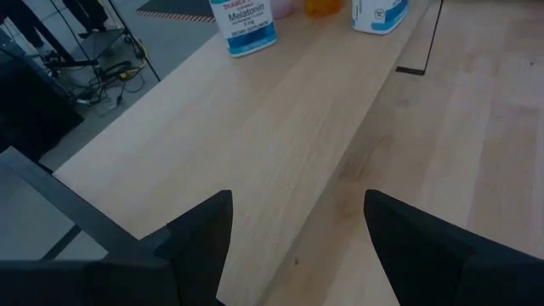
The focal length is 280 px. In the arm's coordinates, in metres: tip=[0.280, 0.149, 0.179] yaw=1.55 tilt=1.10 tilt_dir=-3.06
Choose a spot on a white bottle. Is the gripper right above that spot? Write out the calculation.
White bottle: at (378, 15)
Spot straight below the gripper: (309, 242)
Offset right in the picture: about 0.078 m
Offset up in the picture: about 0.187 m
Picture right, in the arm's axes = (cos(yaw), sin(yaw)) = (cos(1.55), sin(1.55)) = (0.021, 1.000)
Picture up, in the arm's axes = (-sin(yaw), cos(yaw)) = (-1.000, 0.021)
Move = offset right * picture right + offset up * picture up = 0.078 * (0.021, 1.000) + 0.187 * (-1.000, 0.021) = (-0.185, 0.082) m
Goal = tip + move = (0.280, 0.149) + (-0.185, 0.082) = (0.095, 0.231) m
Length of the move = sqrt((-0.185)^2 + 0.082^2) = 0.202 m
Lined up (within 0.02 m)? 0.202 >= 0.02, so no
